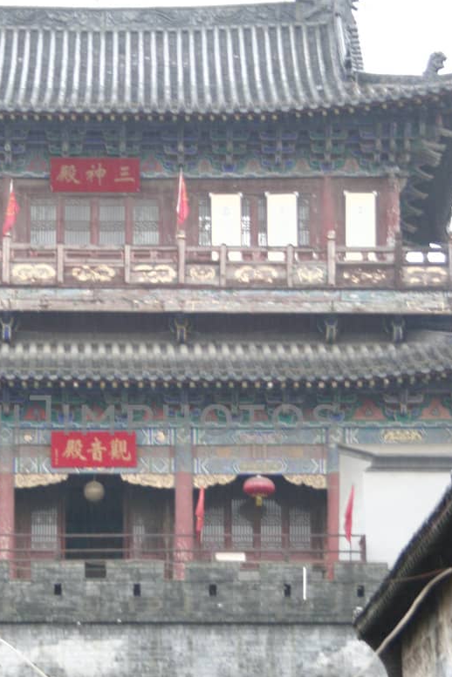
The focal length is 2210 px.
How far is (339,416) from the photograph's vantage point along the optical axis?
39032mm

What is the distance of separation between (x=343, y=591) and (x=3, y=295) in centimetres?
823

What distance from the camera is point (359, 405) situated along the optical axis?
128 feet

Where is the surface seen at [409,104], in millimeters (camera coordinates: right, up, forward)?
(3286, 4203, 39969)

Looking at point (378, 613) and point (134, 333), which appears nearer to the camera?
point (378, 613)

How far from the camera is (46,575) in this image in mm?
35796

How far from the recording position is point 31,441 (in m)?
38.6

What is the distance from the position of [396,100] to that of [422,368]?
16.6ft

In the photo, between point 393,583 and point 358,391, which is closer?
point 393,583

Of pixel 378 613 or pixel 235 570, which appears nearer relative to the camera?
pixel 378 613

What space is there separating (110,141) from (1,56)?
3.78 metres

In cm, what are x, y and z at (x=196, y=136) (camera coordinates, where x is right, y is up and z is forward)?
(-54, 371, 4073)

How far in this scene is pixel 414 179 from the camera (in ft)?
136

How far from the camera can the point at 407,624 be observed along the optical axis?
971 inches

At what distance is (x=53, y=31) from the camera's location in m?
44.1

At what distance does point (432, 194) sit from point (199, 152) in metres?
5.14

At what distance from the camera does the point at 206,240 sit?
4064cm

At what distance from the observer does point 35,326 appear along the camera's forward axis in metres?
39.5

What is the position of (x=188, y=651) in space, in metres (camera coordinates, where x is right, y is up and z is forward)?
(-0.59, -5.02, 35.32)

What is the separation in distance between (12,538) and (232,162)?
8222 mm

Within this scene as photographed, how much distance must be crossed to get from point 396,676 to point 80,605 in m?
10.4
